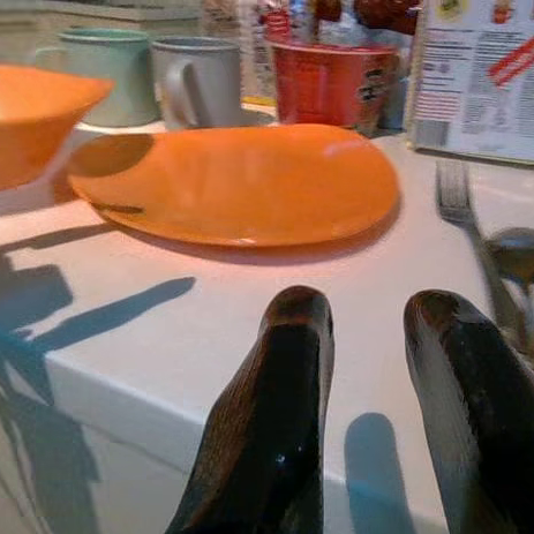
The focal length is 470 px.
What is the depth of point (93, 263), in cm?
24.9
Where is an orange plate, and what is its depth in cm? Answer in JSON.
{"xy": [326, 202], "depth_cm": 32.5}
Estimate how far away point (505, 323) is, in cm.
21.7
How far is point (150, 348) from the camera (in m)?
0.195
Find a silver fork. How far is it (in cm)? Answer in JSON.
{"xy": [452, 173], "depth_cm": 39.9}
